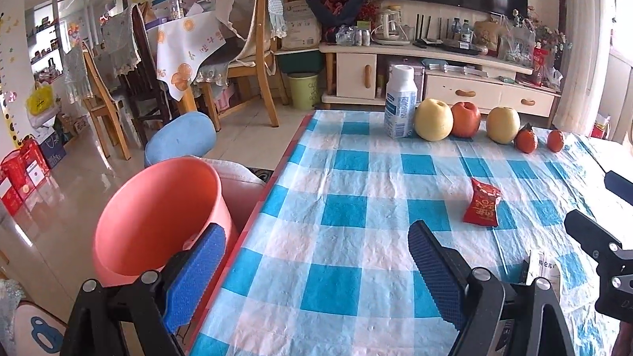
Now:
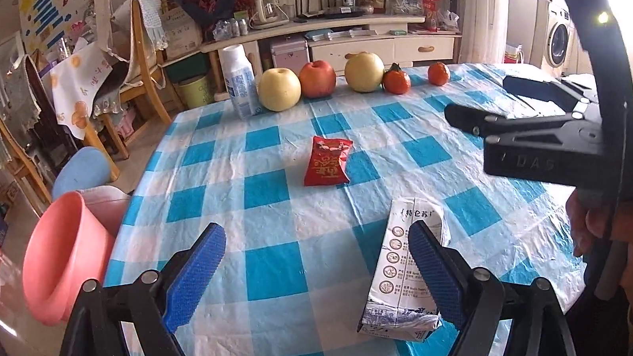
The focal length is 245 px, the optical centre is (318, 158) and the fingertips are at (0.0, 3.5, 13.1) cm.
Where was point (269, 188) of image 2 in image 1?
[432, 216]
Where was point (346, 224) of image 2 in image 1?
[494, 262]
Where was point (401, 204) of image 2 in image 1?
[536, 254]
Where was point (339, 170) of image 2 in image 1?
[494, 215]
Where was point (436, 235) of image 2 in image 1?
[556, 284]
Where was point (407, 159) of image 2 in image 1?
[535, 217]
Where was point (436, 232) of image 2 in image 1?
[555, 281]
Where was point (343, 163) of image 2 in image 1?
[496, 209]
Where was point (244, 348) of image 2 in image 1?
out of view
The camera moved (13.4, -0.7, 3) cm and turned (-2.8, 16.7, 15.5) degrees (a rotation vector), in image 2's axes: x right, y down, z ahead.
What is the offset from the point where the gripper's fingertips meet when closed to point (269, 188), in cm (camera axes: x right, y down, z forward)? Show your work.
In image 1: (432, 216)
Lens distortion: too large to triangulate
Depth by eye ~ 29.8 cm
Right of the camera = (x - centre x) * depth / focal length = (269 - 318) * 29.8 / 245 = -6.0 cm
Down from the camera = (y - centre y) * depth / focal length = (188 - 158) * 29.8 / 245 = 3.6 cm
From the fingertips = (right, down, depth) - fingertips = (-6.0, 3.6, 29.8) - (0.0, 3.5, 13.1) = (-6.0, 0.1, 16.7) cm
Is that point where the fingertips would close? no
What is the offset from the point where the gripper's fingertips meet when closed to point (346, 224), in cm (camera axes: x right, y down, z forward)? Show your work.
In image 1: (494, 262)
Lens distortion: too large to triangulate
Depth by eye ~ 24.7 cm
Right of the camera ~ 2.9 cm
Down from the camera ~ 6.8 cm
From the fingertips = (right, down, depth) - fingertips = (2.9, 6.8, 24.7) - (0.0, 3.5, 13.1) = (2.9, 3.3, 11.6) cm
Is that point where the fingertips would close? no
